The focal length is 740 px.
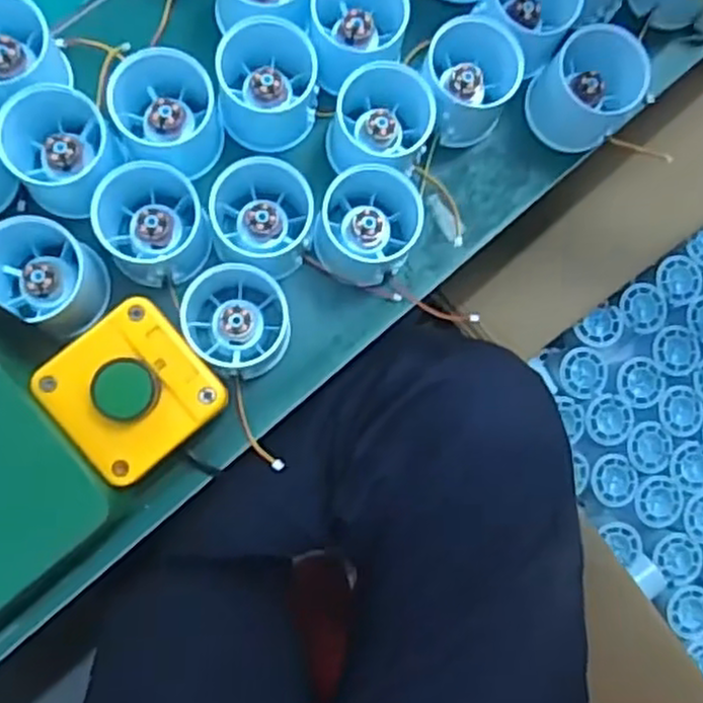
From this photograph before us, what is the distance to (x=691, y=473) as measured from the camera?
815mm

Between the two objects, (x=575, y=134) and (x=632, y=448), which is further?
(x=632, y=448)

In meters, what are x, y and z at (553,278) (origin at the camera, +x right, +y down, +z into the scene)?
(0.210, -0.076, 0.764)

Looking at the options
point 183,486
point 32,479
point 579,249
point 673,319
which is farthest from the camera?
point 673,319

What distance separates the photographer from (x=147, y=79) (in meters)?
0.404

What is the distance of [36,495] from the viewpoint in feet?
1.074

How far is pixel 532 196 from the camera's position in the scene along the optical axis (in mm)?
439

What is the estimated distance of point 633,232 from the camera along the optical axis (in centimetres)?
76.4

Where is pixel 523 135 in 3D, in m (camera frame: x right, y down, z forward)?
(0.102, -0.129, 0.437)

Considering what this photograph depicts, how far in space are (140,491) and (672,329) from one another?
658 millimetres

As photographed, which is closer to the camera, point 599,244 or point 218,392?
point 218,392

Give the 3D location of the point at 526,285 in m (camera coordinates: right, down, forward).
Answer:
(0.181, -0.069, 0.762)

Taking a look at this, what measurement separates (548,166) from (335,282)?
146 mm

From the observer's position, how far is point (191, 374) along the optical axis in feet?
1.139

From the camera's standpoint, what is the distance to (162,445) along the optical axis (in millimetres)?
344

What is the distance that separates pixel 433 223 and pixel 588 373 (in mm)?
451

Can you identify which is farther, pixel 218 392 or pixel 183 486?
pixel 183 486

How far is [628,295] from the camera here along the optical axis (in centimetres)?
83.3

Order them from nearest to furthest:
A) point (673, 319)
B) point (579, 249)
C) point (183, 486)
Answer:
point (183, 486)
point (579, 249)
point (673, 319)

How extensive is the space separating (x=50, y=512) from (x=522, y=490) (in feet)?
0.802

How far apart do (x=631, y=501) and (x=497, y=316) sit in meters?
0.256

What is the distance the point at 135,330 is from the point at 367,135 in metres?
0.164

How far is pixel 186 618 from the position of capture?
55.6 centimetres
